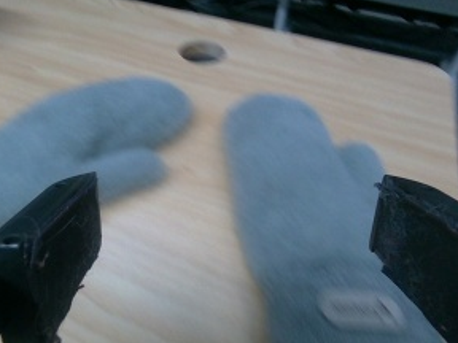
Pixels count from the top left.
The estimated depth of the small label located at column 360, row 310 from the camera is 156 millimeters.
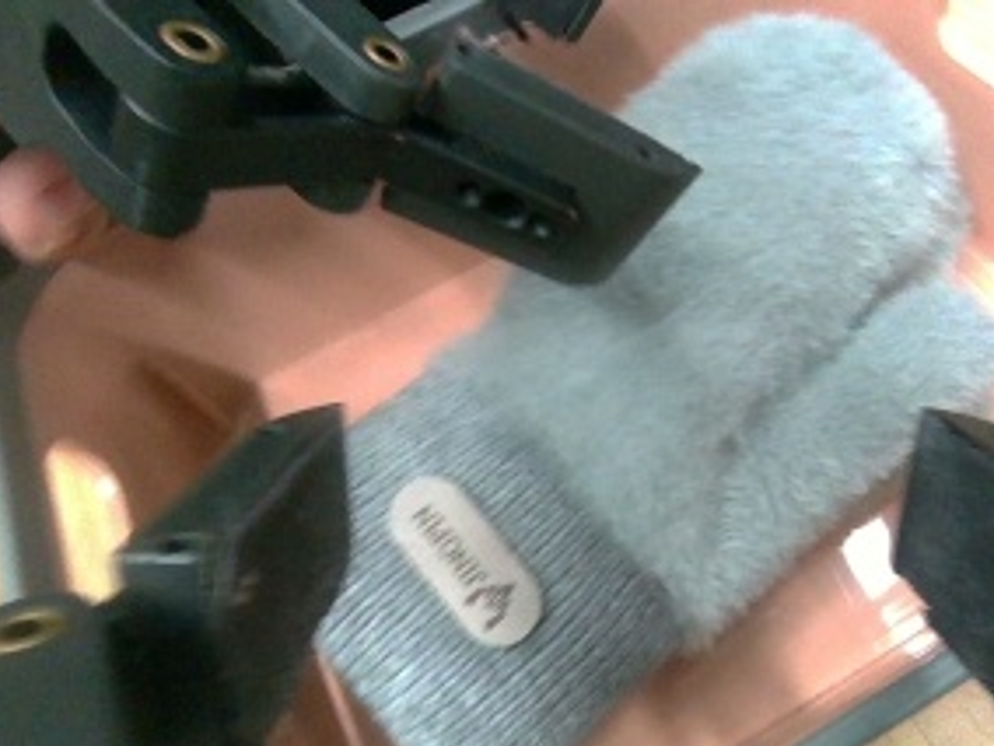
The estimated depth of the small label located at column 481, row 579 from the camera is 148 millimeters.
